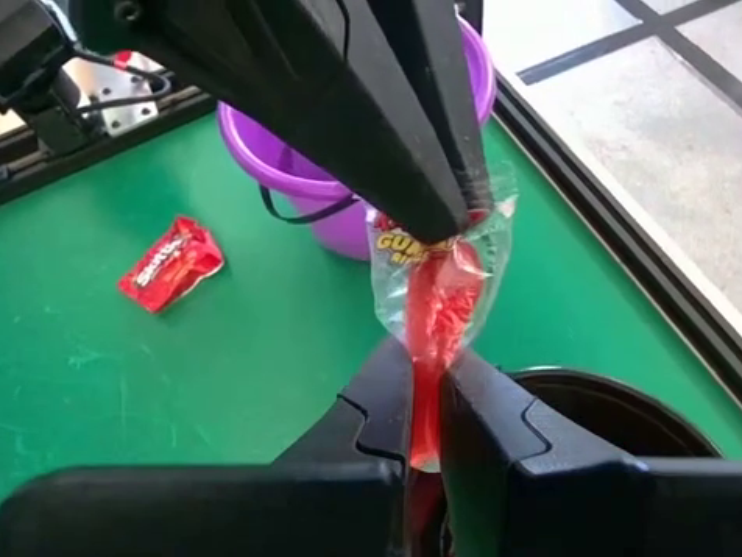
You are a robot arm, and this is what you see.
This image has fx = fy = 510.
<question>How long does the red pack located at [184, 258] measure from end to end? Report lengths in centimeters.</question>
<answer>Approximately 7.7 centimeters.</answer>
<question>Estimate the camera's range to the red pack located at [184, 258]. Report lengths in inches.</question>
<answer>That's 16.0 inches.</answer>
